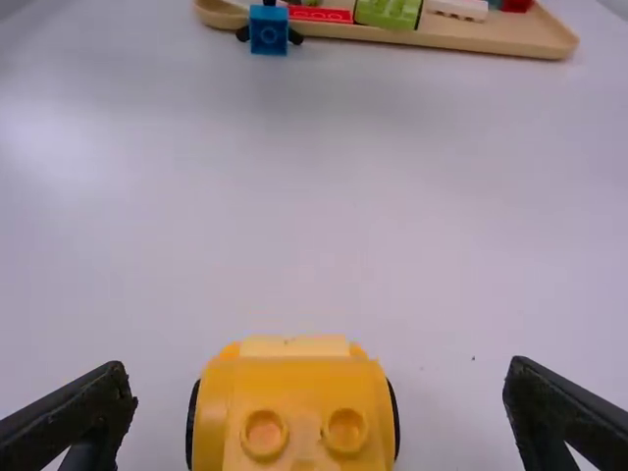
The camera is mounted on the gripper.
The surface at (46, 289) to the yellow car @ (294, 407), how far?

Best guess: 13.5 centimeters.

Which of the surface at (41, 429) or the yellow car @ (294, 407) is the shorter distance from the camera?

Going with the surface at (41, 429).

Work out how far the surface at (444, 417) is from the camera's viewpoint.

It's 13.9 centimeters away.

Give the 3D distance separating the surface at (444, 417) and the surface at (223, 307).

9.6 centimeters or so.

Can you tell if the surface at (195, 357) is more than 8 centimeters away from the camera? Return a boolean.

true

